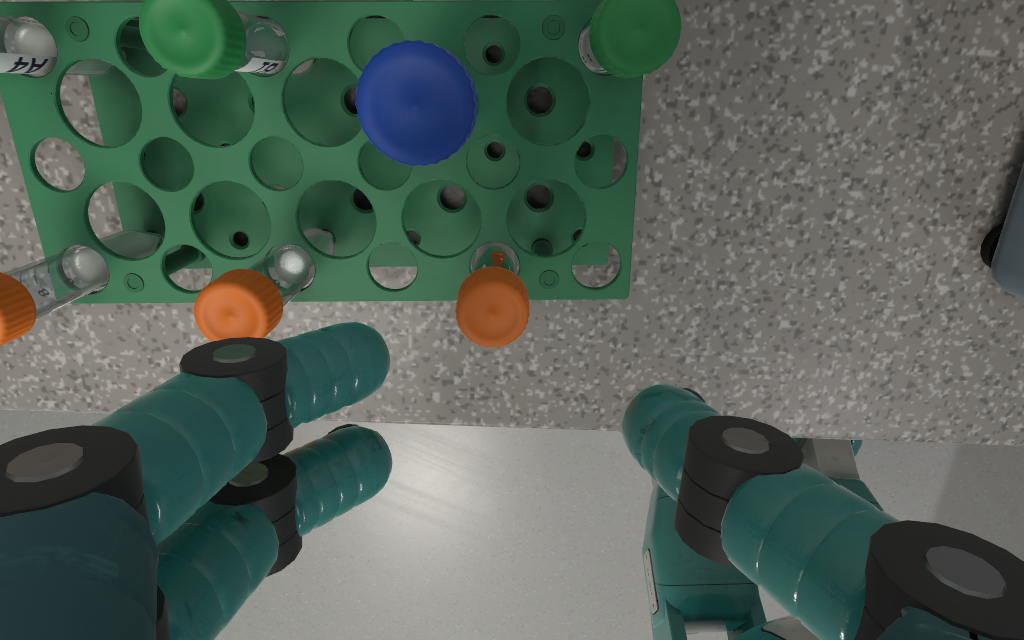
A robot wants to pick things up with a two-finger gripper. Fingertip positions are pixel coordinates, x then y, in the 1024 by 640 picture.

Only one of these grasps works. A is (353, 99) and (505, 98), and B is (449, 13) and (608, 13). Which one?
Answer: A

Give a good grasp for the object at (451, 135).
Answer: [[413, 7], [444, 191]]

